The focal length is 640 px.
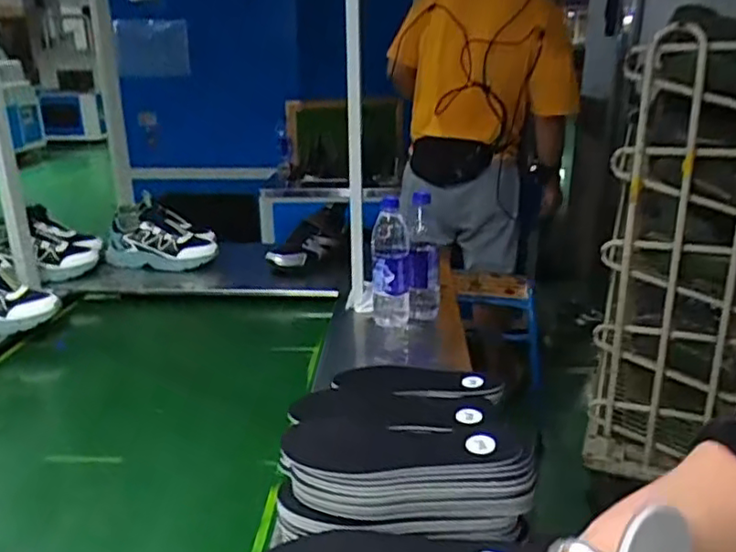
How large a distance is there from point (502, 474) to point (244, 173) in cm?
201.6

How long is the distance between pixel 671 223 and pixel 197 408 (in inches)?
45.24

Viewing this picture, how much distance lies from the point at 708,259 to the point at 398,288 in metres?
0.760

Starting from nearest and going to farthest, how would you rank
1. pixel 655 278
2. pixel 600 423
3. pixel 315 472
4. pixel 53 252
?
pixel 315 472 < pixel 53 252 < pixel 655 278 < pixel 600 423

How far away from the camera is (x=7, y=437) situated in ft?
2.869

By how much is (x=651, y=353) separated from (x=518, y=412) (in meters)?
0.647

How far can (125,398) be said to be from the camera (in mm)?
953

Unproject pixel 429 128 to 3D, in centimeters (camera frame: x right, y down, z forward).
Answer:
(17.4, -42.0, 181.1)

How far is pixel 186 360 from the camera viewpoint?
3.424 feet

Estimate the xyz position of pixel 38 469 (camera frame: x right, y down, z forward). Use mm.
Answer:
(-404, 237, 782)

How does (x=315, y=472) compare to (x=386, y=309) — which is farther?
(x=386, y=309)

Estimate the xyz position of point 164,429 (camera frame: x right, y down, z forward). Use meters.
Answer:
(-0.269, 0.203, 0.841)

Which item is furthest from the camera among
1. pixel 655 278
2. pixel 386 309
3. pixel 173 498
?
pixel 655 278

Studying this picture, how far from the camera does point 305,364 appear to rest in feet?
3.319

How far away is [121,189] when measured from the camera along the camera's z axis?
8.005ft

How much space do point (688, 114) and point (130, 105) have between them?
1.750m

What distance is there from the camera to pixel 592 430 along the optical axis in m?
1.651

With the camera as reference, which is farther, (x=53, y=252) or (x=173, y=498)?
(x=53, y=252)

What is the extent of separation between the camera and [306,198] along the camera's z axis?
2.114 meters

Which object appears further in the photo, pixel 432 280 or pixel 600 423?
pixel 600 423

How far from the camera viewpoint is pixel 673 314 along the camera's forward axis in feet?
4.753

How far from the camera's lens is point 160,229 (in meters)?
1.306

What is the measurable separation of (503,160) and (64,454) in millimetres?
1505
